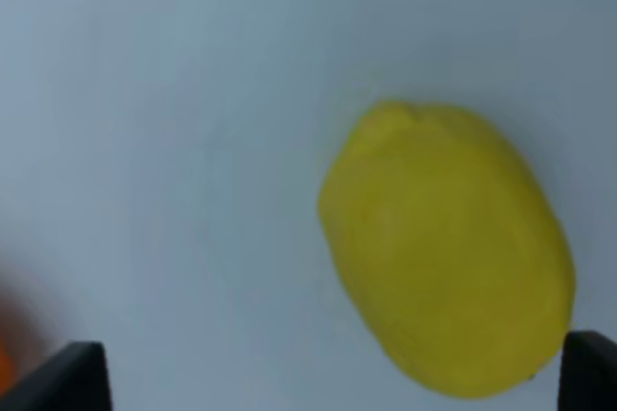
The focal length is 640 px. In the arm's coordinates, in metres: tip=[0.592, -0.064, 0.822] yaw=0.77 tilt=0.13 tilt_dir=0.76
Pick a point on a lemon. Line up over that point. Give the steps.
Lemon: at (449, 254)
Spot straight below the gripper: (285, 191)
Offset right in the image ≈ 0.035 m
Offset up in the image ≈ 0.003 m
Image right, in the arm's axes = (cos(yaw), sin(yaw)) = (cos(0.77), sin(0.77)) = (0.718, 0.696)
Image up, in the arm's axes = (-sin(yaw), cos(yaw)) = (-0.696, 0.718)
Move = offset right * image right + offset up * image up = 0.035 * (0.718, 0.696) + 0.003 * (-0.696, 0.718) = (0.023, 0.027) m
Target = tip + move = (0.592, -0.064) + (0.023, 0.027) = (0.615, -0.037) m
Length of the move = sqrt(0.023^2 + 0.027^2) = 0.035 m
Lined up before moving (within 0.02 m)? 0.035 >= 0.02, so no
